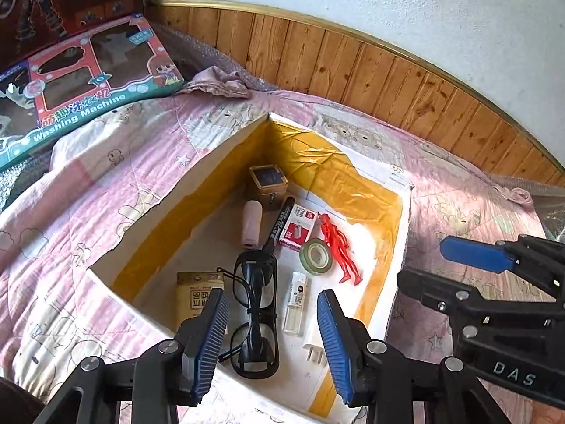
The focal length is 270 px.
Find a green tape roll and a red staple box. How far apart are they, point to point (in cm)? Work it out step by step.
Green tape roll: at (316, 256), depth: about 35.3 cm
Red staple box: at (297, 231), depth: about 37.0 cm
Offset in the image plane: about 4.0 cm
Depth offset = 37.0 - 35.3 = 1.7 cm
Distance = sqrt(offset in the image plane^2 + depth offset^2) = sqrt(4.0^2 + 1.7^2) = 4.3 cm
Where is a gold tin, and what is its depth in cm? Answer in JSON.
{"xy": [267, 183], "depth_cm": 36.8}
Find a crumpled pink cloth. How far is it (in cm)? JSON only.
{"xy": [219, 85], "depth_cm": 54.0}
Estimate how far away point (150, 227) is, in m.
0.24
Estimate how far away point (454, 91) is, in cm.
52.9
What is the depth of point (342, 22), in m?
0.50
